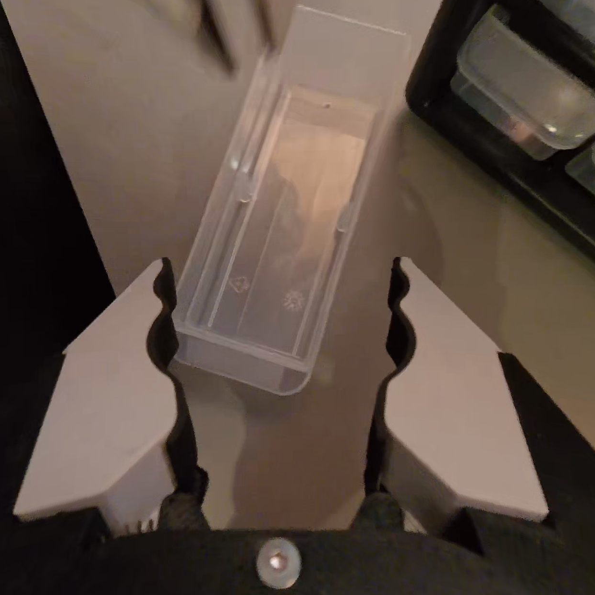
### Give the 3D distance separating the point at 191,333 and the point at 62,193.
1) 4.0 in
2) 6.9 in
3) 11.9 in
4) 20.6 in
1)

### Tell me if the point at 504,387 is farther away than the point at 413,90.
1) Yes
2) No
2)

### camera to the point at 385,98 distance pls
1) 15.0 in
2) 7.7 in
2)

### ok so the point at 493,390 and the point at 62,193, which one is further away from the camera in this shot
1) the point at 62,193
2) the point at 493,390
1)

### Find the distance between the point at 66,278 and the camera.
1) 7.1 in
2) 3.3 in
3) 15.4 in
1)

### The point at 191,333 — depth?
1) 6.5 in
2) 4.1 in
1)

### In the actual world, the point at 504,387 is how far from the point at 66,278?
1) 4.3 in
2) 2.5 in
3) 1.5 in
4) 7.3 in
4)

